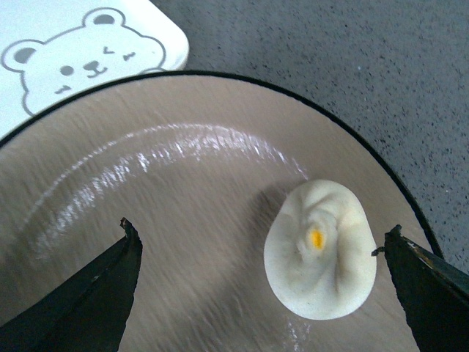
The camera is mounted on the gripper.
To get my fingers lined up with the plate at pixel 183,191, which way and how far do I move sideways? Answer in cm.
Answer:
left by 3.6 cm
How should I move — left/right, up/down — so the gripper aims at the tray at pixel 74,66? Answer in cm.
Answer:
left by 13.4 cm, then up by 3.3 cm
How far ahead of your fingertips is the tray at pixel 74,66, counting only the way the gripper faces? Answer in cm.
Answer:
16.5 cm
fingertips to the bun at pixel 319,249 under 2 cm? Write 1 for yes and 0 for no.
Answer:
0
What's the depth of the plate at pixel 183,191 in this frame? Answer in cm.
Answer:
16.0 cm
